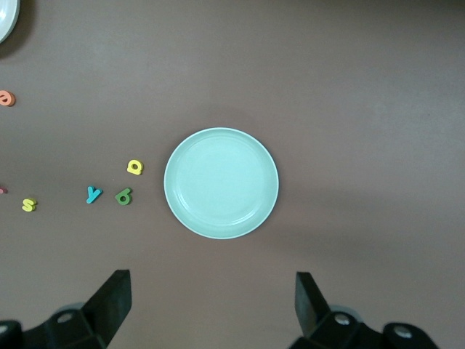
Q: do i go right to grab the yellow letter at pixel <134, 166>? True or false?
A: false
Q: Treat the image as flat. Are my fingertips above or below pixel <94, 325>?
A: above
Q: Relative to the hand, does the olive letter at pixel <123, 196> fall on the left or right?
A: left
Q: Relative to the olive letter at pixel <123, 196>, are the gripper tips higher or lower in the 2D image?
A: lower
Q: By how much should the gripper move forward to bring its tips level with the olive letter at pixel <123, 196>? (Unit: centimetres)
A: 35.3 centimetres
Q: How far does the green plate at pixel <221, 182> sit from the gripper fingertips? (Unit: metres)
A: 0.345 metres
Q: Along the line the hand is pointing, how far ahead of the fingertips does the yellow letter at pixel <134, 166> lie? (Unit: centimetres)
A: 35.4 centimetres
